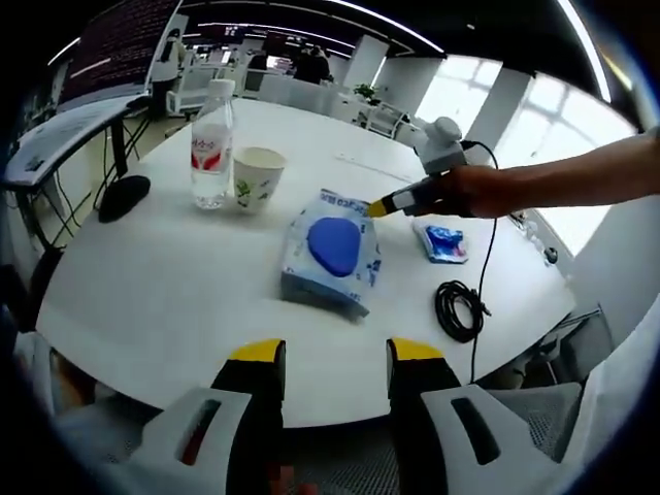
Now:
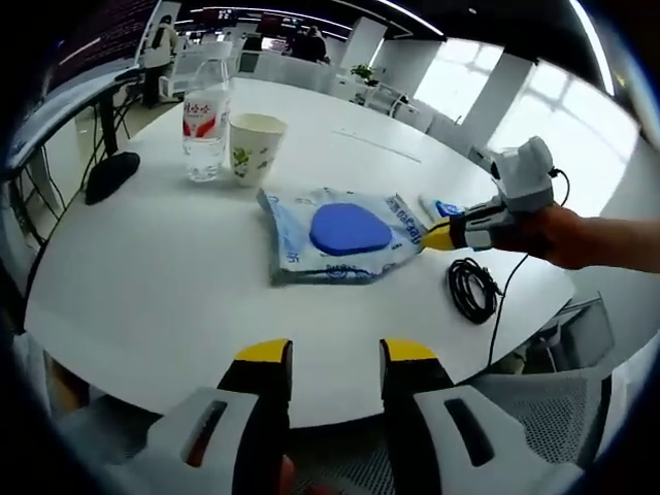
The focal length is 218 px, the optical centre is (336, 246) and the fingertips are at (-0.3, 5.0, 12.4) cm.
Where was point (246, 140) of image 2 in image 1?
[249, 174]
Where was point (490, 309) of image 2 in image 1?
[476, 329]
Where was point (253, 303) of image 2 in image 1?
[252, 313]
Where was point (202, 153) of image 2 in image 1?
[208, 183]
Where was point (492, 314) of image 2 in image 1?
[477, 333]
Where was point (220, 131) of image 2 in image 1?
[224, 164]
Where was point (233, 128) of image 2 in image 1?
[236, 163]
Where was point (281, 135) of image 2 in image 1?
[281, 170]
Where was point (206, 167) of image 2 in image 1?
[212, 196]
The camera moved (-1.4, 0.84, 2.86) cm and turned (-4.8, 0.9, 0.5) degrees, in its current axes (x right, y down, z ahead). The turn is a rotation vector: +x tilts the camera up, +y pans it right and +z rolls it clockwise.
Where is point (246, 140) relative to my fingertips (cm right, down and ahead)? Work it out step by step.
Match in image 1: (249, 174)
Lens distortion: too large to triangulate
Depth by eye ~ 20.3 cm
Right of the camera ~ -9.7 cm
Down from the camera ~ -11.4 cm
Offset = (right, down, depth) - fingertips = (-9.7, -11.4, 20.3) - (-0.3, 5.0, 12.4) = (-9.4, -16.4, 7.9) cm
Between the fingers? no
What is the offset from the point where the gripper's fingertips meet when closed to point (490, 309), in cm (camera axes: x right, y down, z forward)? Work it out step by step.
Match in image 1: (476, 329)
Lens distortion: too large to triangulate
Depth by eye ~ 25.5 cm
Right of the camera ~ 22.9 cm
Down from the camera ~ 9.5 cm
Offset = (right, down, depth) - fingertips = (22.9, 9.5, 25.5) - (-0.3, 5.0, 12.4) = (23.2, 4.5, 13.1) cm
Between the fingers? no
